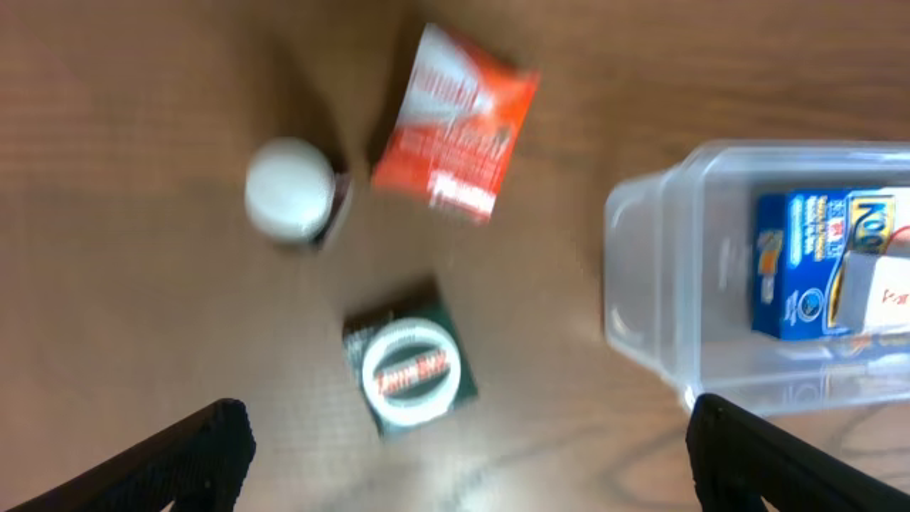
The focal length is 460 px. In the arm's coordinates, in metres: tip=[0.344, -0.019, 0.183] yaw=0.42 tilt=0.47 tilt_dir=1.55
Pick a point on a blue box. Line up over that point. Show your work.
Blue box: pixel (816, 222)
Going straight down, the gripper lands at: (388, 301)
Gap right in the image ≈ 0.277 m
Gap up in the image ≈ 0.051 m
Image right, in the arm's axes = (cos(yaw), sin(yaw)) = (cos(0.42), sin(0.42)) = (0.913, 0.408)
Image up, in the arm's axes = (-sin(yaw), cos(yaw)) = (-0.408, 0.913)
Move = gap right × image right + gap up × image up = 0.277 × (0.913, 0.408) + 0.051 × (-0.408, 0.913) = (0.232, 0.160) m
Target = tip + move = (0.344, -0.019) + (0.232, 0.160) = (0.576, 0.141) m
Length of the move = √(0.232² + 0.160²) = 0.282 m
Lined up before the move (within 0.02 m)? 0.282 ≥ 0.02, so no
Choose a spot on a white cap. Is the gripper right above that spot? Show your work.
White cap: pixel (289, 177)
Going straight down, the gripper lands at: (388, 301)
Gap right in the image ≈ -0.042 m
Gap up in the image ≈ 0.059 m
Image right, in the arm's axes = (cos(yaw), sin(yaw)) = (cos(0.42), sin(0.42)) = (0.913, 0.408)
Image up, in the arm's axes = (-sin(yaw), cos(yaw)) = (-0.408, 0.913)
Move = gap right × image right + gap up × image up = -0.042 × (0.913, 0.408) + 0.059 × (-0.408, 0.913) = (-0.062, 0.037) m
Target = tip + move = (0.344, -0.019) + (-0.062, 0.037) = (0.282, 0.018) m
Length of the move = √((-0.062)² + 0.037²) = 0.072 m
Lined up (within 0.02 m)? 0.072 ≥ 0.02, so no
